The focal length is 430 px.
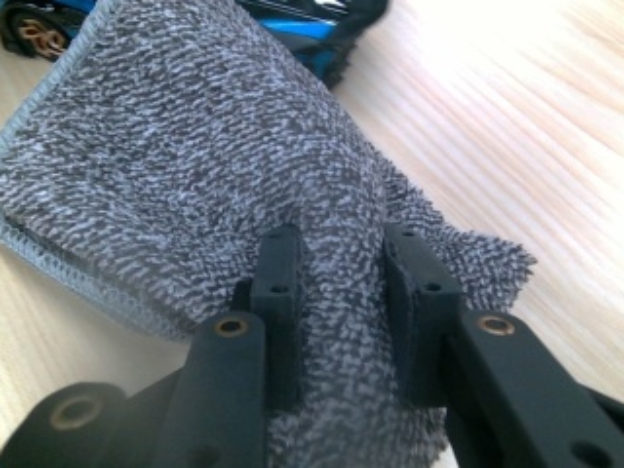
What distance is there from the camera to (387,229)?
0.317 feet

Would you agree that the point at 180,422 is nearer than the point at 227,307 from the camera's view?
Yes

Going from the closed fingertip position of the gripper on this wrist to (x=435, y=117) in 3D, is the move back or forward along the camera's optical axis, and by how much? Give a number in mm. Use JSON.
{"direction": "forward", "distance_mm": 50}

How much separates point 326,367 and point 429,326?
0.063 ft

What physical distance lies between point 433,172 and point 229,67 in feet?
0.271

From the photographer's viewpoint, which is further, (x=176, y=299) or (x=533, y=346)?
(x=176, y=299)

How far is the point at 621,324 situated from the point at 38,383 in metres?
0.172

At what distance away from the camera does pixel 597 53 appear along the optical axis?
0.185 meters

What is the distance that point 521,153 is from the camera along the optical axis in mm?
159

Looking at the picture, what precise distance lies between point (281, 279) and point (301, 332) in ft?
0.035

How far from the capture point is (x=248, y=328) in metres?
0.066

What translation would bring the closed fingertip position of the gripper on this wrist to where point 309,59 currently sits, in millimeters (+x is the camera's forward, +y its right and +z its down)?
(18, -7, -60)

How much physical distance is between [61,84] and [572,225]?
158mm

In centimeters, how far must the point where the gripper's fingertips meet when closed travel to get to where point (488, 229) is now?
6.2

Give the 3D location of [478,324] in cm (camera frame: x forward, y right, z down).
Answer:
(6.8, 2.7, 1.4)

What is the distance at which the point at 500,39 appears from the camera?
185mm

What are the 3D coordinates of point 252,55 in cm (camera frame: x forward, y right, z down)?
(10.7, -1.5, -4.5)

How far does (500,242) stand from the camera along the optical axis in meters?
0.094

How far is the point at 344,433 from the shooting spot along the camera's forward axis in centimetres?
7.0

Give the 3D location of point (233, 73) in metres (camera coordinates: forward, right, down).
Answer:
(0.102, -0.019, -0.039)

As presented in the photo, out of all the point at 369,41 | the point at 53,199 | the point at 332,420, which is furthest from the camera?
the point at 369,41

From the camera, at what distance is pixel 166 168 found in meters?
0.098

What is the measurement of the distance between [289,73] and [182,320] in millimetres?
69

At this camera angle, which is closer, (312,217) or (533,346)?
(533,346)

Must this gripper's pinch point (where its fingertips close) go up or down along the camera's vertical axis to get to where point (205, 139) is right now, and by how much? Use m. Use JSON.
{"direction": "up", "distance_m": 0.029}

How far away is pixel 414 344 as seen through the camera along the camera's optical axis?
0.073 meters

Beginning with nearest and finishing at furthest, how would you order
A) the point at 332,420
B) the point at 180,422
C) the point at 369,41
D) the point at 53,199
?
the point at 180,422 → the point at 332,420 → the point at 53,199 → the point at 369,41
